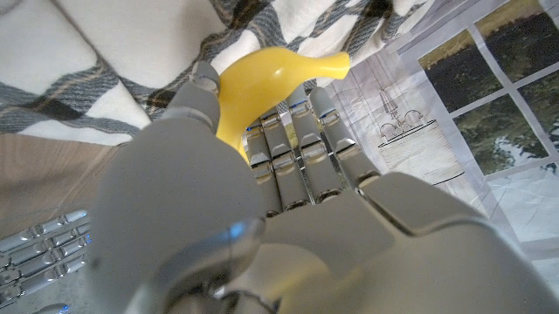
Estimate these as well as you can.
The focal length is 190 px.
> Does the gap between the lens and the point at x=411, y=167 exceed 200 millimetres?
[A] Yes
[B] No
[A]
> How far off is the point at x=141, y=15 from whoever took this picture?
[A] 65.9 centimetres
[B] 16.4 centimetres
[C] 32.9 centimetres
[B]
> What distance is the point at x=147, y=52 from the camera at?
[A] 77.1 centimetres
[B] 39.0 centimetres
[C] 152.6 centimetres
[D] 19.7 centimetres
[D]
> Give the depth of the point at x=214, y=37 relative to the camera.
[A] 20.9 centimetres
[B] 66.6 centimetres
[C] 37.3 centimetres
[A]
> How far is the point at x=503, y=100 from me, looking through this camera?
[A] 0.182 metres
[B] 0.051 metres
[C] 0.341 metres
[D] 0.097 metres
[C]
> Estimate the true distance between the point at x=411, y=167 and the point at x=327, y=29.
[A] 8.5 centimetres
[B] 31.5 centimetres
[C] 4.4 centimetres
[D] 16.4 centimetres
[B]
